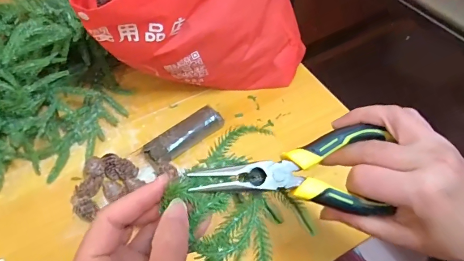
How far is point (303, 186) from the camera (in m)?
0.223
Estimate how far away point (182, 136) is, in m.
0.467
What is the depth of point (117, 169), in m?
0.438
